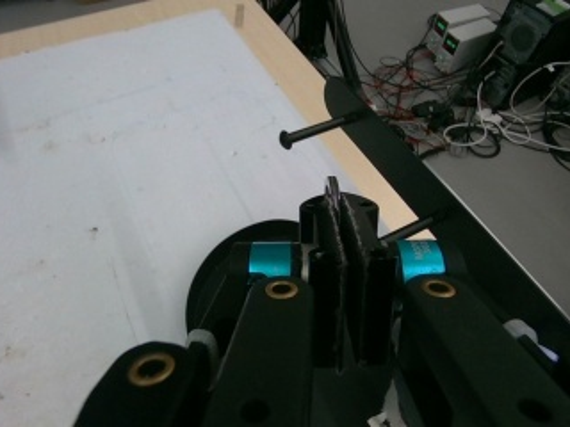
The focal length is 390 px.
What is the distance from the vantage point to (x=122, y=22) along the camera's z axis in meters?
0.57

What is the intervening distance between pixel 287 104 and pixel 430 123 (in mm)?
1054

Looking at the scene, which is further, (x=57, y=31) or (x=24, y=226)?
(x=57, y=31)

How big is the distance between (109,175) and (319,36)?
125.5cm

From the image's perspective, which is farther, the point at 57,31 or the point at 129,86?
the point at 57,31

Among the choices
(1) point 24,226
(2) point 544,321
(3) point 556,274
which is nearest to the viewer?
(2) point 544,321

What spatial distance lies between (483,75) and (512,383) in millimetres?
1642

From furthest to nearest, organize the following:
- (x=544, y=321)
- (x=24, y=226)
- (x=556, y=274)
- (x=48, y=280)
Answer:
(x=556, y=274) → (x=24, y=226) → (x=48, y=280) → (x=544, y=321)

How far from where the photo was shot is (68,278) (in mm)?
340

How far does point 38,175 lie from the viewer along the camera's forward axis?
0.40 metres

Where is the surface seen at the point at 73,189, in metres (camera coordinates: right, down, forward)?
(-0.211, -0.024, 0.391)

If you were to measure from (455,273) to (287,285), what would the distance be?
3.5cm

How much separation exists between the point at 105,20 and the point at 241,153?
341 mm

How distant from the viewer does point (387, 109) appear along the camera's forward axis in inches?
56.18

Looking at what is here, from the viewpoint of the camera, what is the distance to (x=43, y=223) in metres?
0.37

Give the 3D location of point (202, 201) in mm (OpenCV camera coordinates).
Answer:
(-82, -11, 386)

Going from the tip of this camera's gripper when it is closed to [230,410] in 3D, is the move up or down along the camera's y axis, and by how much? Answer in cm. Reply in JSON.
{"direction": "down", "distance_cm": 1.7}

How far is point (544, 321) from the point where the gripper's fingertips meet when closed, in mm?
89

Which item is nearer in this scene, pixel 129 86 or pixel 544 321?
pixel 544 321

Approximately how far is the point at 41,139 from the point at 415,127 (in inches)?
48.04

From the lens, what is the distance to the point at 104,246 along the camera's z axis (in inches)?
14.04

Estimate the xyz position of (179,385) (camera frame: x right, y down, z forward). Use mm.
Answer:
(-14, 23, 52)

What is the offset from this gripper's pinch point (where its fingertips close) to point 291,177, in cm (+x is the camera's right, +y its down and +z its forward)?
(-0.5, -4.4, 29.3)

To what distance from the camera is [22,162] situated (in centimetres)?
40.8

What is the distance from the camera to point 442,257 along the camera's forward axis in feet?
0.26

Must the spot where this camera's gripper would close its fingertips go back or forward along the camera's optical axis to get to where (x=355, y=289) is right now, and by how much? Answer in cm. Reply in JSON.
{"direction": "back", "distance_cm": 3.0}

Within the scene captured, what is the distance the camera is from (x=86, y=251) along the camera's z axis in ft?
1.16
